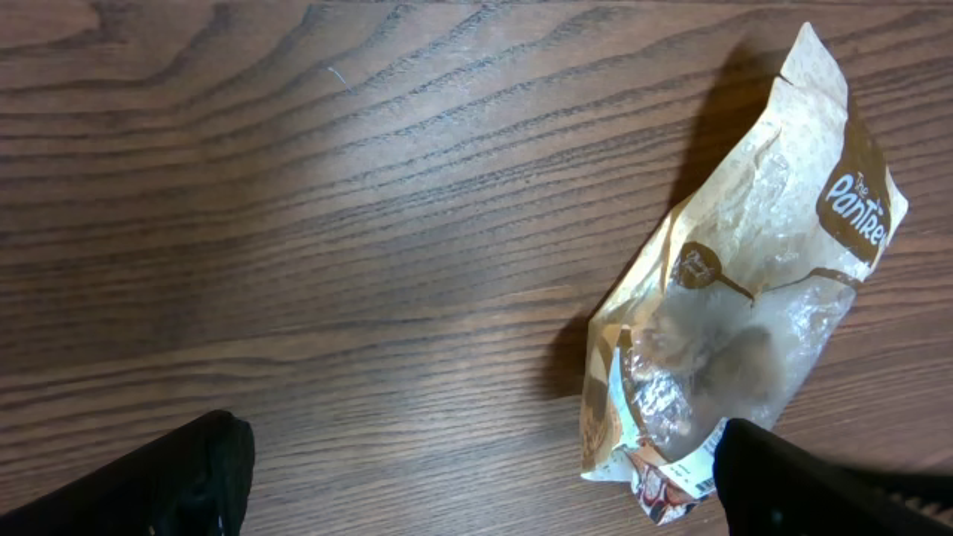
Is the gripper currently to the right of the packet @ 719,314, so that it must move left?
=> No.
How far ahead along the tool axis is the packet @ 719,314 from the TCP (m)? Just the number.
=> 0.125
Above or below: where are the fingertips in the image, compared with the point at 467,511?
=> Above.
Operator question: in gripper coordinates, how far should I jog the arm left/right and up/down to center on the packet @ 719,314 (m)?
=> right by 0.115 and down by 0.048
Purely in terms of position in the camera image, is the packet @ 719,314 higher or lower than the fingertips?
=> Higher.
